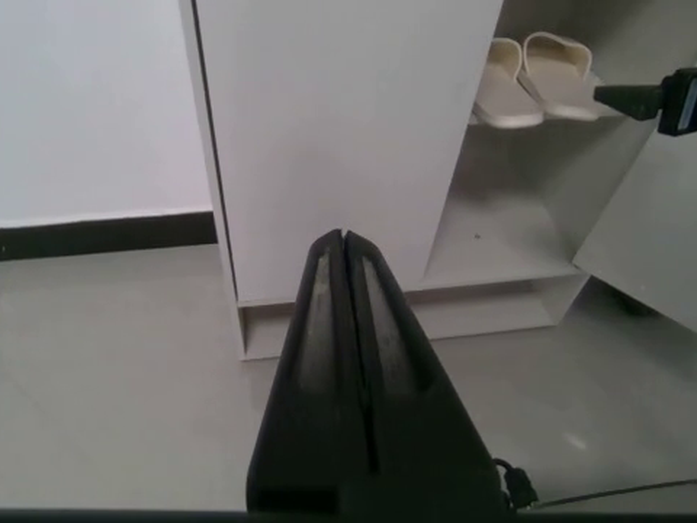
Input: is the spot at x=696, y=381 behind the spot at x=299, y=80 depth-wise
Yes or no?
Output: Yes
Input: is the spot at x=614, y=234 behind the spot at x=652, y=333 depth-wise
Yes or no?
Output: No
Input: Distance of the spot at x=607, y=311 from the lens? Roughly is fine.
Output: Around 672 mm
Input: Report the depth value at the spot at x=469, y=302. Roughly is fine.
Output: Around 647 mm
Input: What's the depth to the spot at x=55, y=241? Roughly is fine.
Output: Around 608 mm
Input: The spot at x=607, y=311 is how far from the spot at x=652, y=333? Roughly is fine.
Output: Around 59 mm
